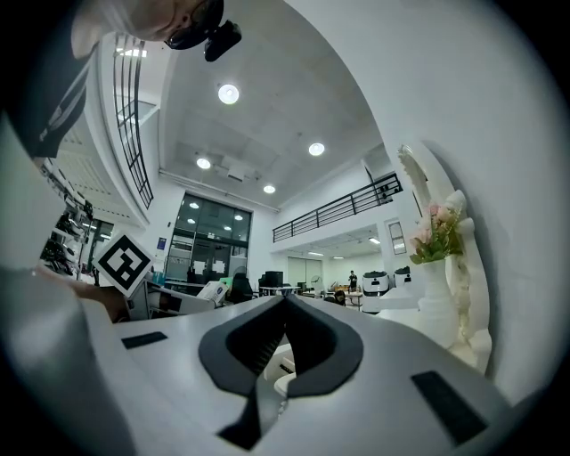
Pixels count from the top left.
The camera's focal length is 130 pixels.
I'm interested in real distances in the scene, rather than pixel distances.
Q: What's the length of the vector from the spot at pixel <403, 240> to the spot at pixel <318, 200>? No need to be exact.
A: approx 386cm
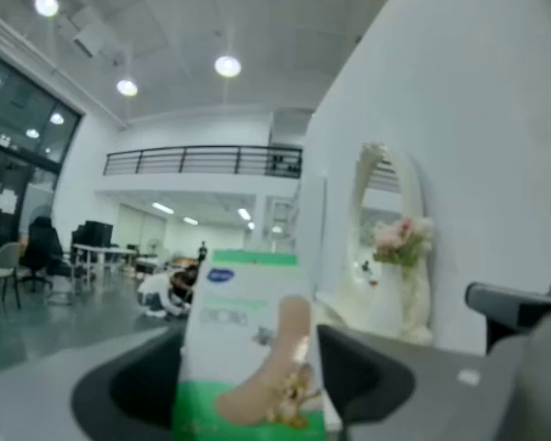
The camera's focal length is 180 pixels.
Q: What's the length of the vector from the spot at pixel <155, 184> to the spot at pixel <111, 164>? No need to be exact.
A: approx 221cm
